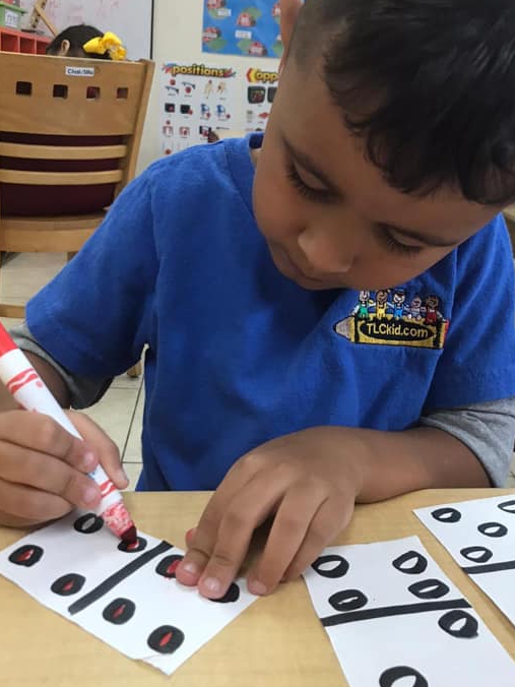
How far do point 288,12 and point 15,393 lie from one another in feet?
1.06

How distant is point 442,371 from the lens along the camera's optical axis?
0.72m

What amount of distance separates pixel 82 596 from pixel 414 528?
231 mm

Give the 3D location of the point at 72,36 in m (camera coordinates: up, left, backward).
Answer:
(1.27, 0.76, -3.00)

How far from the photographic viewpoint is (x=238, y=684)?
1.24 feet

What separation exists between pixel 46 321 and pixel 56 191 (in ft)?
4.57

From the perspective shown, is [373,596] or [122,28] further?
[122,28]

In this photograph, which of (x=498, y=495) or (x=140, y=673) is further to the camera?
(x=498, y=495)

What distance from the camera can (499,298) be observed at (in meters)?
0.71

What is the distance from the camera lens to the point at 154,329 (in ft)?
2.37

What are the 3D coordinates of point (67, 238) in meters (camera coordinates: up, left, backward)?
(0.28, 0.51, -2.00)

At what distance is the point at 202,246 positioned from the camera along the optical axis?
684 mm

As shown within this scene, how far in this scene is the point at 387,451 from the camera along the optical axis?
60cm

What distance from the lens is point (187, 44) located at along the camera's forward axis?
377 cm

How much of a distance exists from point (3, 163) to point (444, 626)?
1766 mm

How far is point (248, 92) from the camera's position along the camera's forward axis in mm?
3866

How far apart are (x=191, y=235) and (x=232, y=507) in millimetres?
292

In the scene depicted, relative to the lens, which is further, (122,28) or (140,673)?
(122,28)

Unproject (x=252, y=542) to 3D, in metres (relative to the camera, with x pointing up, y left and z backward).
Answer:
(-0.13, 0.00, -0.50)

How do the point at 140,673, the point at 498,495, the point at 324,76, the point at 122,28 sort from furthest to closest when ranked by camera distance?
the point at 122,28
the point at 498,495
the point at 324,76
the point at 140,673

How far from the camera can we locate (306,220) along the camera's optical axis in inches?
19.6

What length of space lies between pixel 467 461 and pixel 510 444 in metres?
0.05

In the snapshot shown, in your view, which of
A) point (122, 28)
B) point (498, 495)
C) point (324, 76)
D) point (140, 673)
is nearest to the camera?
point (140, 673)
